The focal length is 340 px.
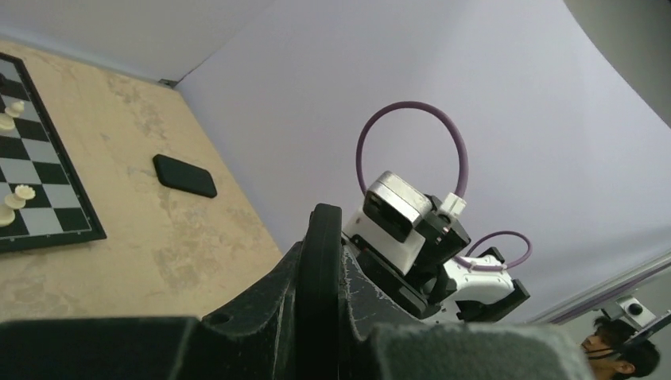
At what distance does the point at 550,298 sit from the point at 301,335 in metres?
0.895

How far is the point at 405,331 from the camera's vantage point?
0.033 meters

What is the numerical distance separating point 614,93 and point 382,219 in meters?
0.820

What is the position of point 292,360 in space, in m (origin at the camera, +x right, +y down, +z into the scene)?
(-0.012, 0.046, 0.091)

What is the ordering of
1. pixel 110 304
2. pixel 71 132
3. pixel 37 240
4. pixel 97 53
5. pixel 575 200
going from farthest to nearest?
pixel 575 200 > pixel 97 53 > pixel 71 132 > pixel 110 304 > pixel 37 240

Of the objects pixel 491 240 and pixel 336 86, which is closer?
pixel 491 240

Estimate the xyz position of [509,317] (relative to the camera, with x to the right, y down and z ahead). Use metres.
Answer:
(0.425, 0.312, 0.819)

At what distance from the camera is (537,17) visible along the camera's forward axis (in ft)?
2.560

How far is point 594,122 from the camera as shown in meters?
0.765

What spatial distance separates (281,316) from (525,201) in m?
0.859

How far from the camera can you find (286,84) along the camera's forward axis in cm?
90.5

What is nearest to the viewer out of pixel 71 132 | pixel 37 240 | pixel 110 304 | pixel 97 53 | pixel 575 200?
pixel 37 240

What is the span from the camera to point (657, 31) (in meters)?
1.852

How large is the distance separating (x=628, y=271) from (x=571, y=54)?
1.661 ft

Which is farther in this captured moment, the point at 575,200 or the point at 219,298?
the point at 575,200

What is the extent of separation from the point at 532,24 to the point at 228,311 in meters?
0.950

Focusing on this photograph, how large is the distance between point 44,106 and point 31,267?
0.929ft

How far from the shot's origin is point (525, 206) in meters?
0.800

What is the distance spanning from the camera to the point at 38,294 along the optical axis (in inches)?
14.91

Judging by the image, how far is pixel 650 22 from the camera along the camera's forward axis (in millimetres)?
1856

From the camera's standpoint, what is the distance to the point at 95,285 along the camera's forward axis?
438mm

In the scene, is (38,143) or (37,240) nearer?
(37,240)

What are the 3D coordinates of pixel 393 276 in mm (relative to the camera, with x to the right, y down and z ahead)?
(42, 62, 245)
